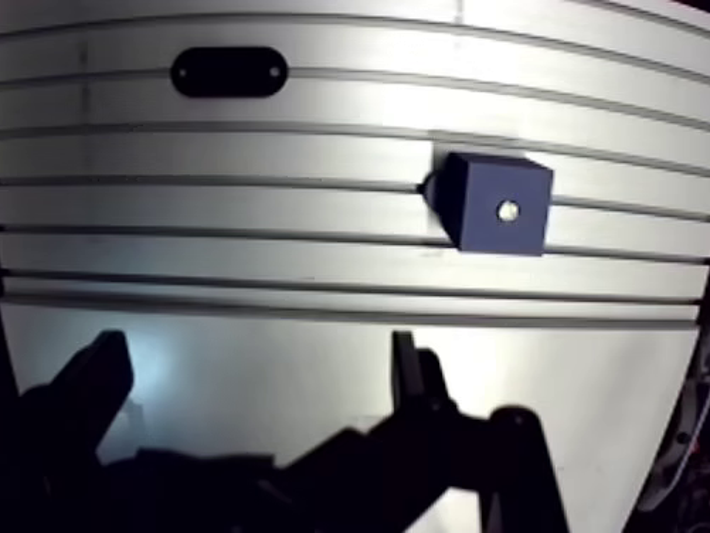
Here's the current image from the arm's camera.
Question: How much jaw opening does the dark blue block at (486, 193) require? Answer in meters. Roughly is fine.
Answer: The dark blue block at (486, 193): about 0.08 meters.

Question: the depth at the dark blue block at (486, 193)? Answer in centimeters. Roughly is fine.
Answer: The dark blue block at (486, 193) sits about 42 centimeters away.

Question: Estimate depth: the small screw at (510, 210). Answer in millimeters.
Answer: 427 millimeters or so.

